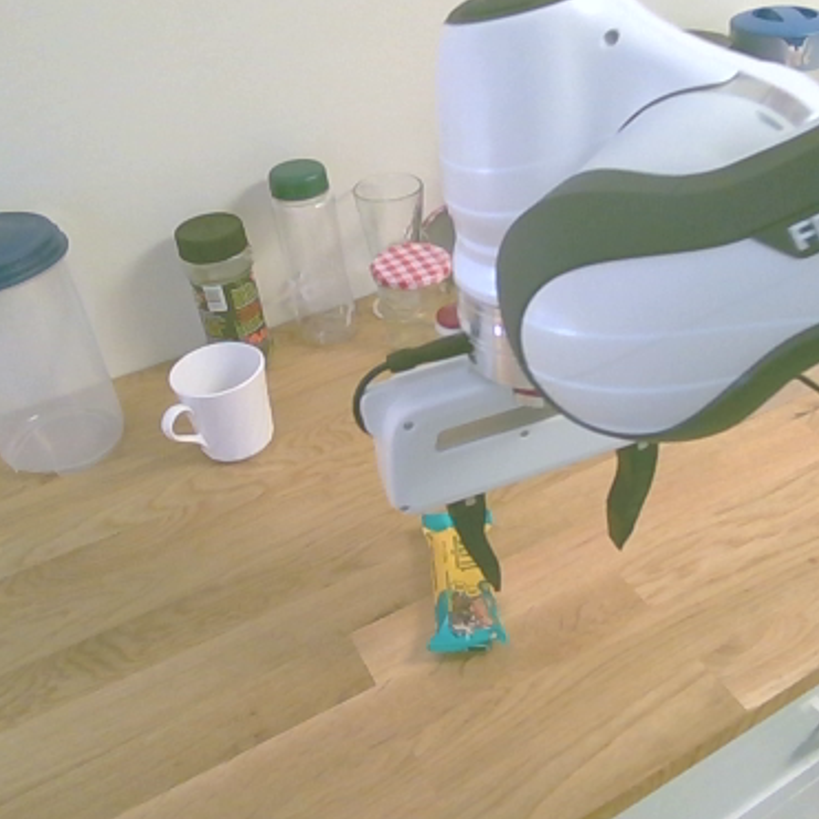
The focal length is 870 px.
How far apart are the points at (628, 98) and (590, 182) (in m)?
0.084
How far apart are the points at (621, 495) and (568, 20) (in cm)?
29.3
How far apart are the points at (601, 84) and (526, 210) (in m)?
0.058
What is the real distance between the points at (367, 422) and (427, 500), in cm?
5.7
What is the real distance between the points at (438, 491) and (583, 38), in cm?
24.2
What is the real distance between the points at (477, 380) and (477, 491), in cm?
7.9
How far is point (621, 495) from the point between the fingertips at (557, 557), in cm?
6.5
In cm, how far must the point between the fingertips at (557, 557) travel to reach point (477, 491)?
10.3
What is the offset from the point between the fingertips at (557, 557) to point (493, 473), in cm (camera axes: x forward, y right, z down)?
-8.7, -4.3, -6.3
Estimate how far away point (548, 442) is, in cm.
47.3
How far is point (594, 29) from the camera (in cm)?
32.7
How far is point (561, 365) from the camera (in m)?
0.281
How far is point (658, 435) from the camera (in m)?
0.286
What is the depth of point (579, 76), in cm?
33.3
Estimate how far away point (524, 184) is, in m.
0.356
